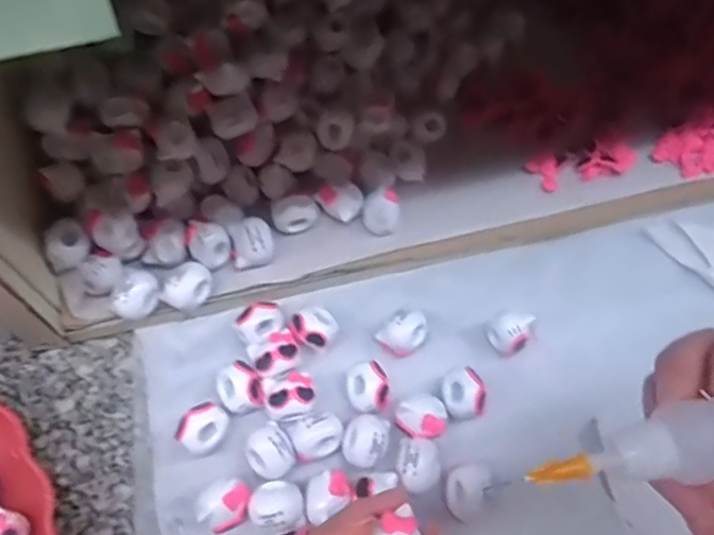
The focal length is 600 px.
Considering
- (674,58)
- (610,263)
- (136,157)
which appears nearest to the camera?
(136,157)

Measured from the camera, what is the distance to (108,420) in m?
0.305

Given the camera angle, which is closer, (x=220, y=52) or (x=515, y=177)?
(x=220, y=52)

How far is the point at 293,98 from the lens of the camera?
0.329 m

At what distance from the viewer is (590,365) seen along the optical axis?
328 mm

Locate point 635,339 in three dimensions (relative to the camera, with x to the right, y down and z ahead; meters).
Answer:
(0.159, 0.041, 0.340)

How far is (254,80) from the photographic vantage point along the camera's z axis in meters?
0.327

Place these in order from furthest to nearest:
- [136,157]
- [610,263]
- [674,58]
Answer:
[674,58]
[610,263]
[136,157]

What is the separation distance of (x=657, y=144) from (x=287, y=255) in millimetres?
243

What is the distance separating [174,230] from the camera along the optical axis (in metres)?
0.315

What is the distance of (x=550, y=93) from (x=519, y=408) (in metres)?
0.203

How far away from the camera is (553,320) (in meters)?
0.333

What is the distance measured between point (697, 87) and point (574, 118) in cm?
8.4

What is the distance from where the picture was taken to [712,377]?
176mm

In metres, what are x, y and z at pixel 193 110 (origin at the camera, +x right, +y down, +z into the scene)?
(-0.087, -0.083, 0.316)

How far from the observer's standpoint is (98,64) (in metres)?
0.312

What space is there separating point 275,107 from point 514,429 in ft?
0.700

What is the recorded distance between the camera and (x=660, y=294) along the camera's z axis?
13.76 inches

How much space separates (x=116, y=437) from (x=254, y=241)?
0.398 ft

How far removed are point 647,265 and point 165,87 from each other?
0.294 metres

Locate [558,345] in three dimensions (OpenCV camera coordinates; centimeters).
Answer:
(11.2, 4.3, 33.0)

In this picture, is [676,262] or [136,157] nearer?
[136,157]
